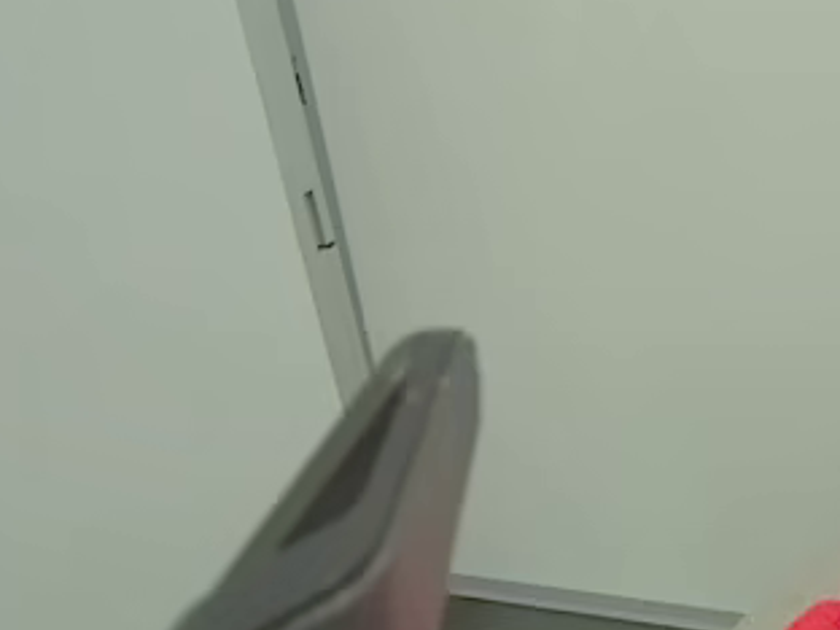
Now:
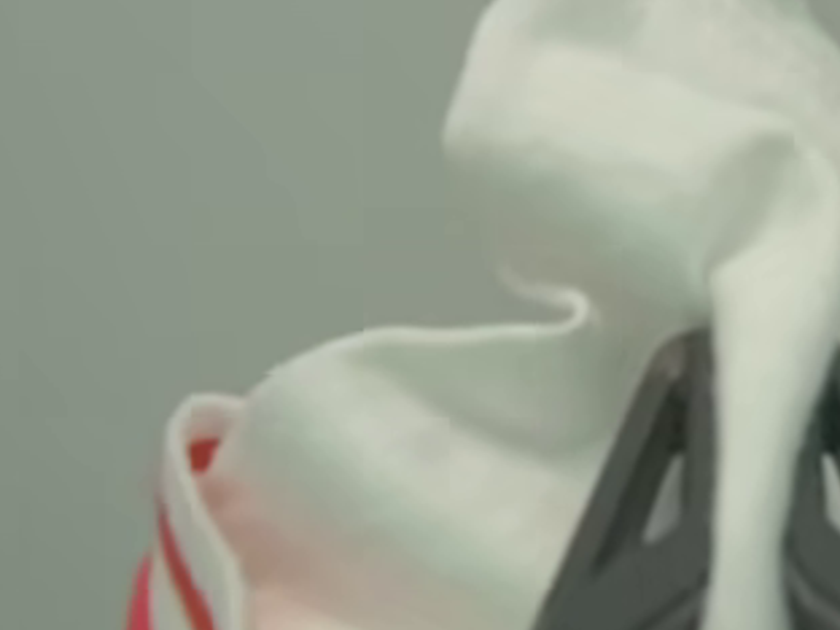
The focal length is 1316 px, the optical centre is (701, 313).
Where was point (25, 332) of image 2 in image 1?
out of view
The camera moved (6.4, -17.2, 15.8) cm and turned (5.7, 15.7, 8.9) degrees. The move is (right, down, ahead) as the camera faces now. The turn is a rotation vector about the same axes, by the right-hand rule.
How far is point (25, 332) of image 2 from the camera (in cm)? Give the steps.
In image 1: out of view, so can't triangulate
Depth by eye ~ 58.8 cm
